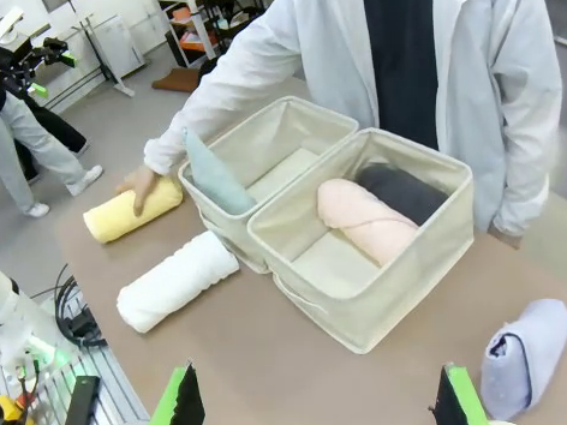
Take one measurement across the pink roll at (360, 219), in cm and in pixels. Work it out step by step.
Real size ≈ 7.3 cm
Opposite edges: (348, 236), (376, 199)
Size in pixels = √((376 - 348)² + (236 - 199)²) = 46 px
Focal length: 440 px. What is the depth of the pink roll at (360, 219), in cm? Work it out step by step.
Depth = focal length × real size / size in pixels = 440 × 7.3 / 46 = 69.8 cm
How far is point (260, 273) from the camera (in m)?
0.749
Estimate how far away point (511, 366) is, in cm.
38.4
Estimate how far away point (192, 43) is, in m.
3.134
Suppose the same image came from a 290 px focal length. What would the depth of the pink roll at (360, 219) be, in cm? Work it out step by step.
Depth = focal length × real size / size in pixels = 290 × 7.3 / 46 = 46.0 cm
